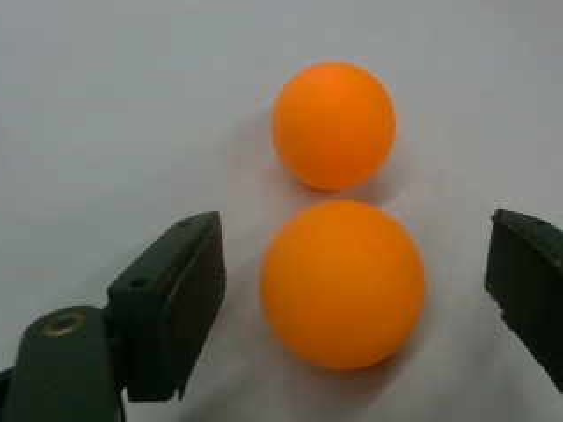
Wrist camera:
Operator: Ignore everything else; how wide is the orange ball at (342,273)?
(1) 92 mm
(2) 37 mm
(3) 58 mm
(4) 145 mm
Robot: (2)
